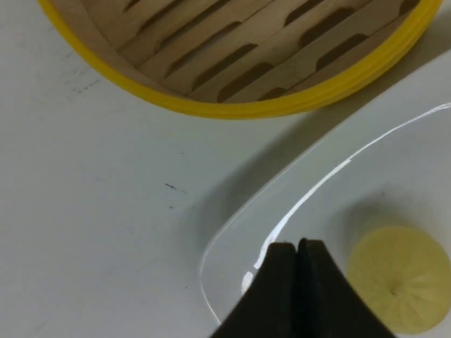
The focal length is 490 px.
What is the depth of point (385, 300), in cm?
23.5
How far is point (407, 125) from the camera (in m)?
0.262
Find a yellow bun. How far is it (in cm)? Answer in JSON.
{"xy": [402, 280], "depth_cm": 23.4}
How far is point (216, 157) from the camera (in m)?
0.297
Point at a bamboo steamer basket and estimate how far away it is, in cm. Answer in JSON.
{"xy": [236, 34], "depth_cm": 25.4}
